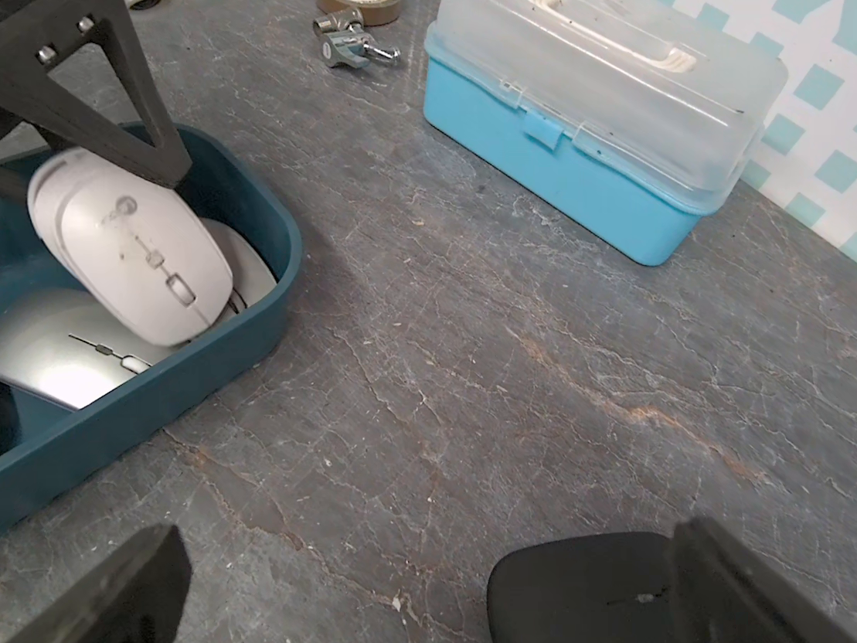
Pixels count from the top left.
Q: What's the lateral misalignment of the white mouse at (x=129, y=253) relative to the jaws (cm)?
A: Left 14.1 cm.
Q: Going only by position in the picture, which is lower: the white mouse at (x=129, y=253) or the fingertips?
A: The fingertips.
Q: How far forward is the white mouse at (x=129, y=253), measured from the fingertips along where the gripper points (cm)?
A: 15.6 cm.
